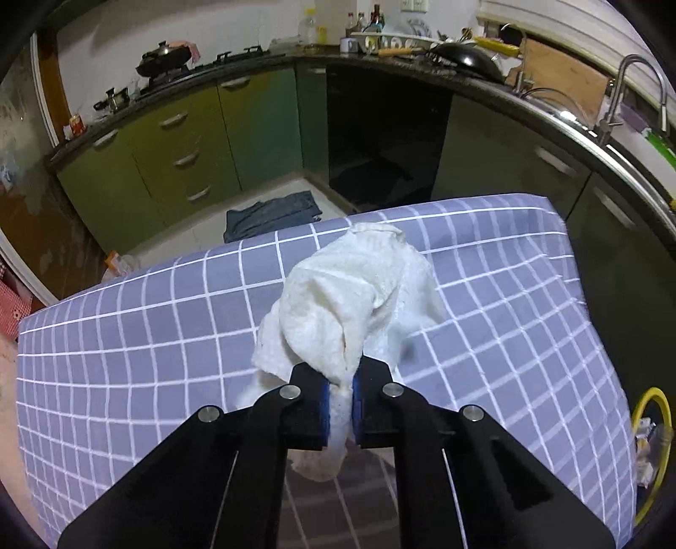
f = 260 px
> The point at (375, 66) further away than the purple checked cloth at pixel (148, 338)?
Yes
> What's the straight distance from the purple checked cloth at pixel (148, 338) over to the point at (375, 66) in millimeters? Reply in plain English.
It's about 914 millimeters.
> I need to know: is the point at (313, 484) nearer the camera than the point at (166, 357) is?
Yes
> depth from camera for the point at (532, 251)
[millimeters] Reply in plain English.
It's about 192 millimeters away.
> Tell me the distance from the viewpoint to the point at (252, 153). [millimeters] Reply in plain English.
About 1177 millimeters from the camera.
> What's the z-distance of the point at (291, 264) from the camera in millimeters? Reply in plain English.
I'd say 163 millimeters.
